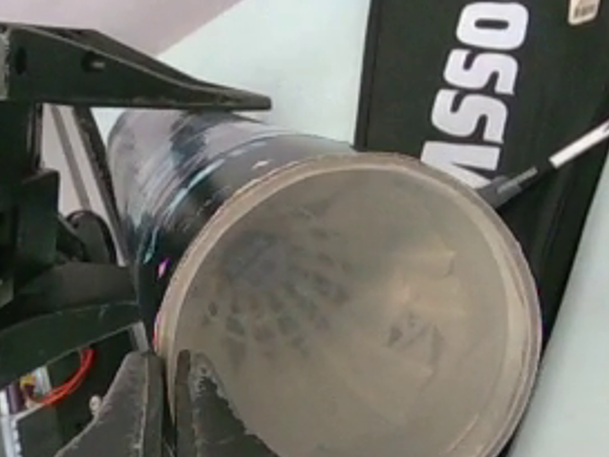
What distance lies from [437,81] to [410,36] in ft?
0.18

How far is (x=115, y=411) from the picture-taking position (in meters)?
0.11

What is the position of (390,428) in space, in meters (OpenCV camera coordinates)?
(0.016, 0.038, 0.168)

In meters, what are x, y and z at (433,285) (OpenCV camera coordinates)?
(0.024, 0.011, 0.172)

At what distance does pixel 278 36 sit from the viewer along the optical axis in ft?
2.48

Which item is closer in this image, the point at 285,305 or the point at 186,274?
the point at 186,274

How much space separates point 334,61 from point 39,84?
469 millimetres

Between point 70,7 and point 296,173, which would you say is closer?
point 296,173

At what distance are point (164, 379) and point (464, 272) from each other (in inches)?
2.61

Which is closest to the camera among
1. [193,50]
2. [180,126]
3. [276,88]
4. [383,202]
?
[383,202]

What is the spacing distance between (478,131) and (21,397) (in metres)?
0.37

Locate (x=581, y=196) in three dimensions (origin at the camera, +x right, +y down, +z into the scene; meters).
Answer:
(0.160, -0.019, 0.543)

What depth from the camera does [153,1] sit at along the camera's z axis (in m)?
0.85

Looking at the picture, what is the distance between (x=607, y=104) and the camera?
22.63 inches

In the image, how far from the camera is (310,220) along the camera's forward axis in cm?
17.3

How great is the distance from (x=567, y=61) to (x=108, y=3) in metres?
0.44

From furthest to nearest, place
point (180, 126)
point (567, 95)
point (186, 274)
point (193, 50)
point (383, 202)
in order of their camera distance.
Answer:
point (193, 50) > point (567, 95) > point (180, 126) > point (383, 202) > point (186, 274)

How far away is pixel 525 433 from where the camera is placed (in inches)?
18.84

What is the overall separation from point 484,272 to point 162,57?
0.69 metres

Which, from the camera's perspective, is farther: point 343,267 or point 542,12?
point 542,12

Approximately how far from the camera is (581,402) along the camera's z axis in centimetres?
47.8

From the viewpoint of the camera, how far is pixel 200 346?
0.15m

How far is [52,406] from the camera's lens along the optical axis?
1.969 feet
